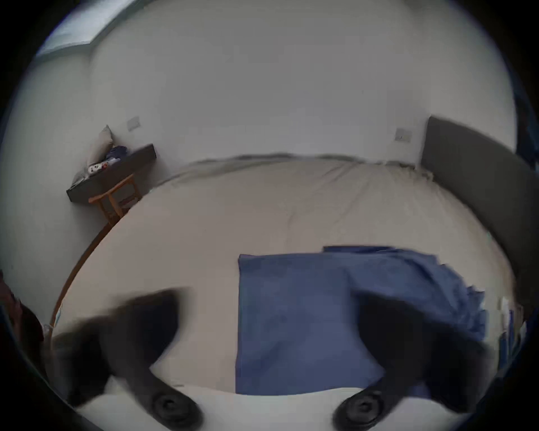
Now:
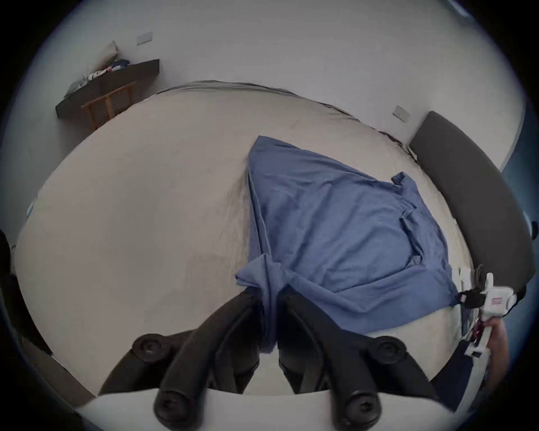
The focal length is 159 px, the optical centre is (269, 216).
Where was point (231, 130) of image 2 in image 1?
[217, 255]
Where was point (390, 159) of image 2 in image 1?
[409, 205]
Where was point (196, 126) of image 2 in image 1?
[182, 252]
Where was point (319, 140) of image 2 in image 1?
[323, 233]
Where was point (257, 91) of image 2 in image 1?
[250, 165]
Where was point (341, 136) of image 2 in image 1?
[349, 206]
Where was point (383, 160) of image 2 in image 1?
[402, 216]
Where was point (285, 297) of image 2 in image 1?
on the gripper
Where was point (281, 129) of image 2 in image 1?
[276, 234]
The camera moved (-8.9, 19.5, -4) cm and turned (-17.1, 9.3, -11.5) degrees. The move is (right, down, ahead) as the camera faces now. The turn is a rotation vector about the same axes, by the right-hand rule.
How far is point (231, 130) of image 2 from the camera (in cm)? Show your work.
Match in image 1: (217, 255)
Lens distortion: too large to triangulate
Depth by eye ≈ 39.7 cm
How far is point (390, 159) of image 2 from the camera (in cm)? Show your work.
Match in image 1: (409, 205)
Lens distortion: too large to triangulate
Depth by eye ≈ 63.0 cm
